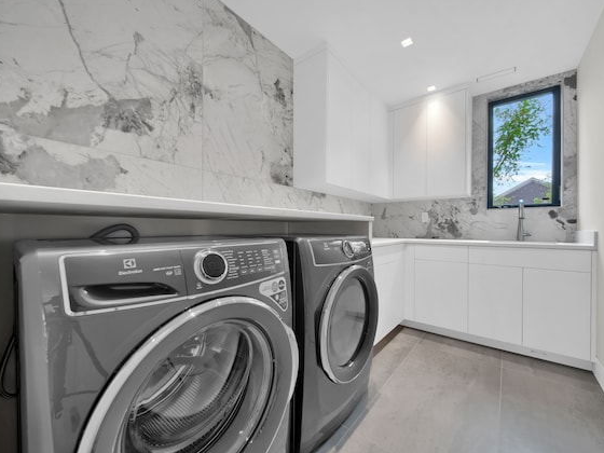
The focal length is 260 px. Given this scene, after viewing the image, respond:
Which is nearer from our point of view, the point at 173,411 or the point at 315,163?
the point at 173,411

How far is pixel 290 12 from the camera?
171 centimetres

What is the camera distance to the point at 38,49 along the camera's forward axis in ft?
3.51

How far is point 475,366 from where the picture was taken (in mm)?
1736

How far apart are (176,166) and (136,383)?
1.20 meters

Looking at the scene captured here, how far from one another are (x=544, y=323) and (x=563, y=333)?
0.11 metres

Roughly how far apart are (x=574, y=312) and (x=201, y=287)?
2.35 metres

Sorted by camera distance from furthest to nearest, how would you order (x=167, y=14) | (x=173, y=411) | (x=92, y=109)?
(x=167, y=14), (x=92, y=109), (x=173, y=411)

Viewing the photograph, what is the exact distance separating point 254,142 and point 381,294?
58.3 inches

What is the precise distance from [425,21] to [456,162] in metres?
1.28

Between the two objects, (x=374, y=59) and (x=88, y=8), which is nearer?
(x=88, y=8)

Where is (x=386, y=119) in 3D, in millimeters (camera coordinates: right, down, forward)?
(961, -1206, 2852)

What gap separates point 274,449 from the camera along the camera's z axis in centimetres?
84

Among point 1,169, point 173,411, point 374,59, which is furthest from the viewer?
point 374,59

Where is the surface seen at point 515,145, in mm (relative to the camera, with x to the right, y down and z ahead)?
(2143, -817, 2481)

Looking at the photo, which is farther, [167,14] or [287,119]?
[287,119]

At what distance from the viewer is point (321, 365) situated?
3.36 feet

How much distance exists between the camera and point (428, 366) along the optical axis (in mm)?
1748

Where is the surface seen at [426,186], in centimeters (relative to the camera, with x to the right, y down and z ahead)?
(132, -43, 265)

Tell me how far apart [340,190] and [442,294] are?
1278mm

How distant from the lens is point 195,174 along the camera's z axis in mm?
1550

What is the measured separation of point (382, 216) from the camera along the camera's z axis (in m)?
3.22

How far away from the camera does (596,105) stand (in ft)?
5.30
